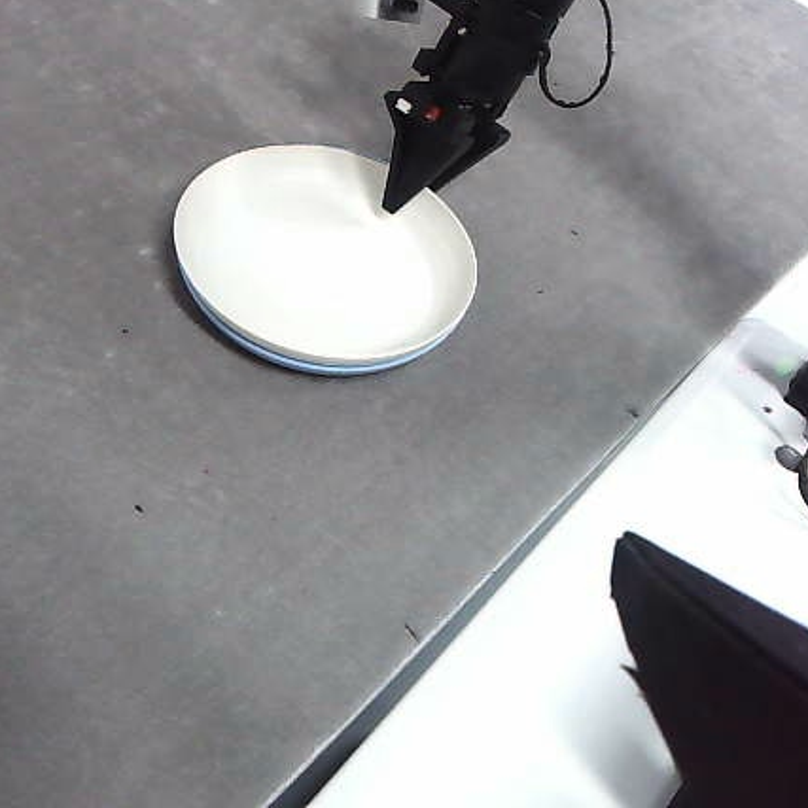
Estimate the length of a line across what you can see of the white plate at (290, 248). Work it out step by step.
Actual size ~ 19.9 cm
Edges: (178, 255), (474, 255)
Size in pixels = 474 - 178 = 296 px
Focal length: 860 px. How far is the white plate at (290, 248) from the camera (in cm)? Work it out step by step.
Distance from the camera = focal length * actual size / size in pixels = 860 * 19.9 / 296 = 57.8 cm
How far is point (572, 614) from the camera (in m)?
0.467
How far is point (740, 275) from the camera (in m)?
0.652
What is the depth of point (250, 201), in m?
0.598
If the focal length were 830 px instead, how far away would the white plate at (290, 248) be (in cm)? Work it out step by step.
Distance from the camera = focal length * actual size / size in pixels = 830 * 19.9 / 296 = 55.8 cm
